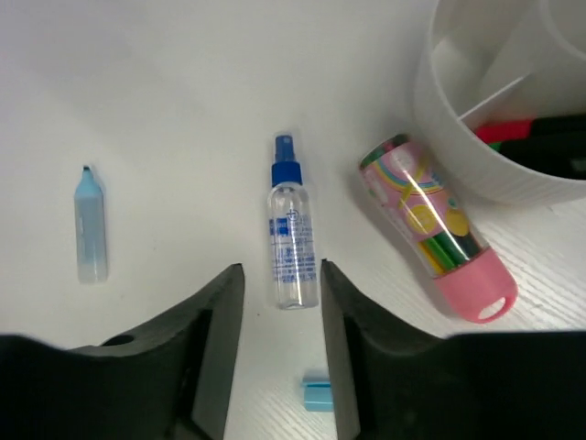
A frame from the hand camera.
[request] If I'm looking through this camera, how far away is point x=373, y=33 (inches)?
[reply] 11.4 in from the camera.
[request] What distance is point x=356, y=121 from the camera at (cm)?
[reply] I'd estimate 28.3 cm.
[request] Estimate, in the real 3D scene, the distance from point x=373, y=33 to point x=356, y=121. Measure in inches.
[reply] The distance is about 3.0 in.
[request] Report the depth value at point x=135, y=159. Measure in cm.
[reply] 31.6 cm from the camera.
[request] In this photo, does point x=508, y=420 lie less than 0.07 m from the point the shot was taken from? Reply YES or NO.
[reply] YES
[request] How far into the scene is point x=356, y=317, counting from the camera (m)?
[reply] Depth: 0.087 m.
